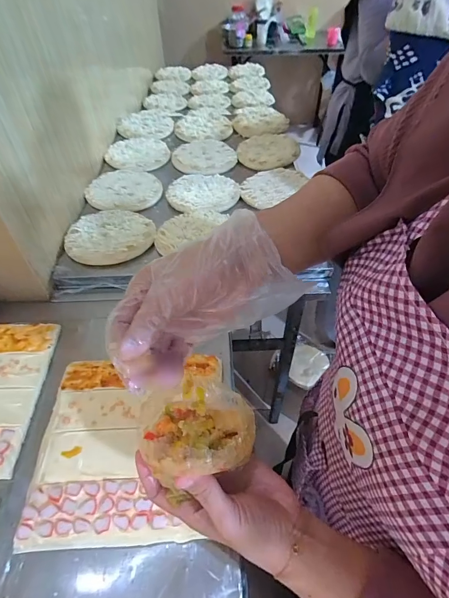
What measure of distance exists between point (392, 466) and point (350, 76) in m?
1.278

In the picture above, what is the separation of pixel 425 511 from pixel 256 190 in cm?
86.6

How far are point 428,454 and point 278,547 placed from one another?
16.0cm

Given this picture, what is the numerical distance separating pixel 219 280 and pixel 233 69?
214.2cm

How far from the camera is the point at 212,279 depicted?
0.229 metres

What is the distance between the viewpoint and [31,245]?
69.7 centimetres

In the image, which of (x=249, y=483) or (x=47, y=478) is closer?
(x=249, y=483)

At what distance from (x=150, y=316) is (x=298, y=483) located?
36.7 centimetres

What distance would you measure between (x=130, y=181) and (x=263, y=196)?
0.384 meters

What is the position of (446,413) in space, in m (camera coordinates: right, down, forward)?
(0.100, 0.052, 0.152)

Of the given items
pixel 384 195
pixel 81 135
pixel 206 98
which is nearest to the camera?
pixel 384 195

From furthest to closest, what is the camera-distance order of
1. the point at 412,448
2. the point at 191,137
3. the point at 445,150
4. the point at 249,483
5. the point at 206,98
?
the point at 206,98 > the point at 191,137 > the point at 249,483 > the point at 445,150 > the point at 412,448

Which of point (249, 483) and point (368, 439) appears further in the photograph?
point (249, 483)

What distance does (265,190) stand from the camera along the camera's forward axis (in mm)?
925

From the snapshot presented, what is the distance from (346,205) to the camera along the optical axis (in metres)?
0.289

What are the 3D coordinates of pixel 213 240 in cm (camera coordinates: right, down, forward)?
(-0.8, -4.2, 24.1)

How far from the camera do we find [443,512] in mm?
147

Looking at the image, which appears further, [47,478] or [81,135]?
[81,135]

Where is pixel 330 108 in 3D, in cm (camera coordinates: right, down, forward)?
(38.8, -69.7, 123.1)

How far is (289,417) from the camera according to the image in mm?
1227

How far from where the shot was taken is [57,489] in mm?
422

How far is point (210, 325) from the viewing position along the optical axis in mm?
247

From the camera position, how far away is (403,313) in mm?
171
